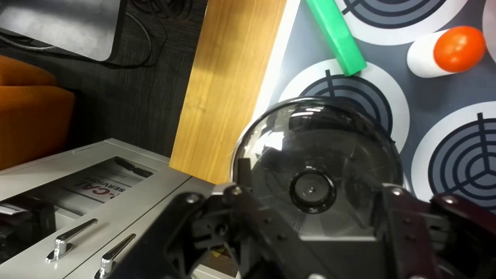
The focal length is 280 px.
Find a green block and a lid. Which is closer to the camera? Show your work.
Green block: pixel (328, 16), depth ≈ 22.0 cm
Lid: pixel (321, 152), depth ≈ 18.2 cm
Comparison: 18.2 < 22.0
Answer: lid
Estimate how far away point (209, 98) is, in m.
0.81
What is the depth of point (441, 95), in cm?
23.5
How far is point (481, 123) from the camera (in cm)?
23.3
